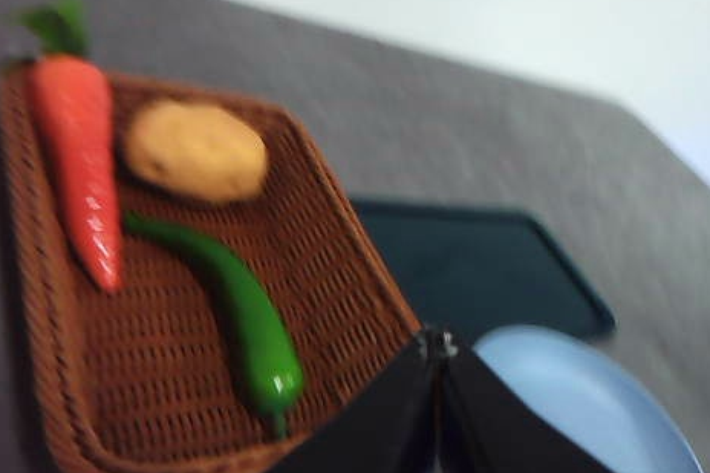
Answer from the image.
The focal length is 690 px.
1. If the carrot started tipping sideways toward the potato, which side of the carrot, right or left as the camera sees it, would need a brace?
right
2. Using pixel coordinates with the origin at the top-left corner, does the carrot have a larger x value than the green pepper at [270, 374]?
no
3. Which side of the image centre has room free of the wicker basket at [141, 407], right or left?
right
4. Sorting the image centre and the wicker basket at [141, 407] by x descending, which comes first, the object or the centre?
the centre
